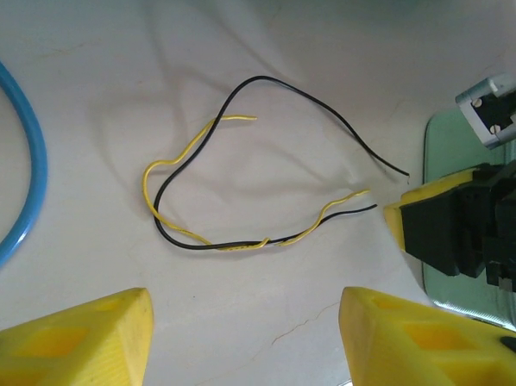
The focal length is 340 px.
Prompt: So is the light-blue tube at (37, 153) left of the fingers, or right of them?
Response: Left, as far as I can tell.

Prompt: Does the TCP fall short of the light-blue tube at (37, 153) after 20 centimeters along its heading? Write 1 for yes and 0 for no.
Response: 0

